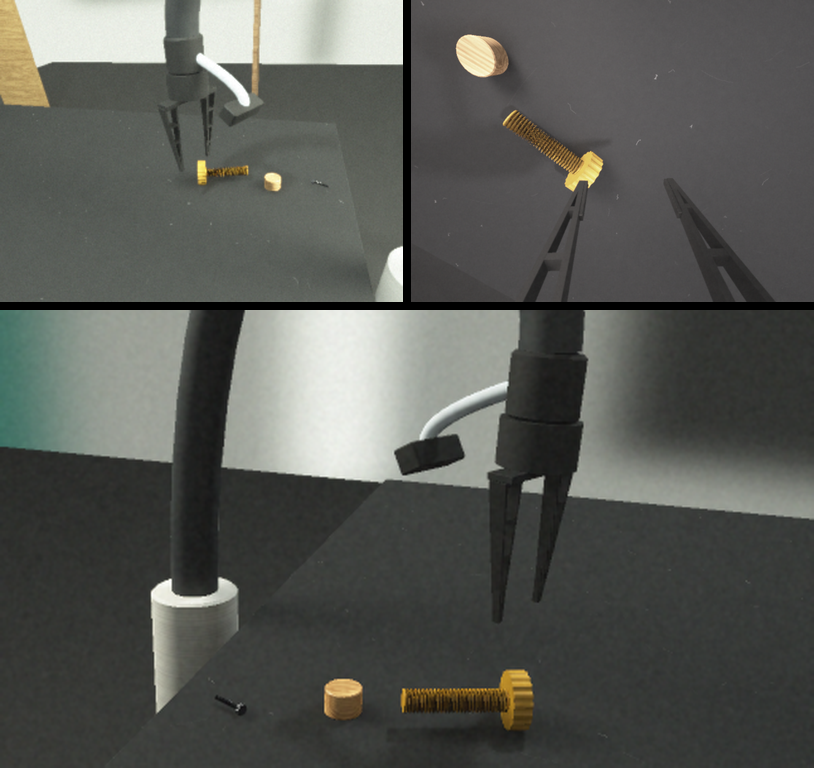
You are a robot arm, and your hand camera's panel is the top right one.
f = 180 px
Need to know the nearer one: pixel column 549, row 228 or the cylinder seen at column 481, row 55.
The cylinder seen at column 481, row 55 is nearer the lens.
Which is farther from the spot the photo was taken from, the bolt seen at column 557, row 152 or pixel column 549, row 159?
That's pixel column 549, row 159.
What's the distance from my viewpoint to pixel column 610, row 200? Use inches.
10.0 inches from the camera.
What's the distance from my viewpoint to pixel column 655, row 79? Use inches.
I'd estimate 7.0 inches.
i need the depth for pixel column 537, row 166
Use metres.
Maybe 0.225 metres.
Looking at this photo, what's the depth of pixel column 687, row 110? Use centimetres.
Estimated at 19.3 centimetres.
